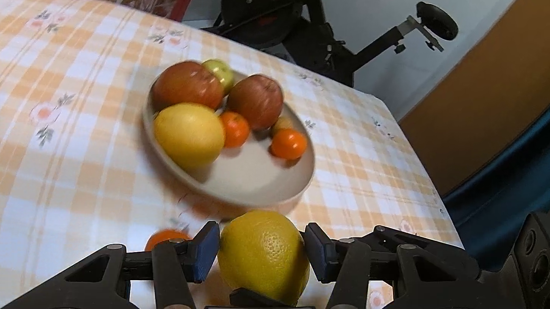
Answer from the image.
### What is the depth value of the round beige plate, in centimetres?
28.6

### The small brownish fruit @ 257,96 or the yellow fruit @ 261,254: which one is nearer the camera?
yellow fruit

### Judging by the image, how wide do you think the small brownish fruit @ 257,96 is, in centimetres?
5.8

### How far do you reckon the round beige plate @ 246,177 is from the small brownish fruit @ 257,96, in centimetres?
8.5

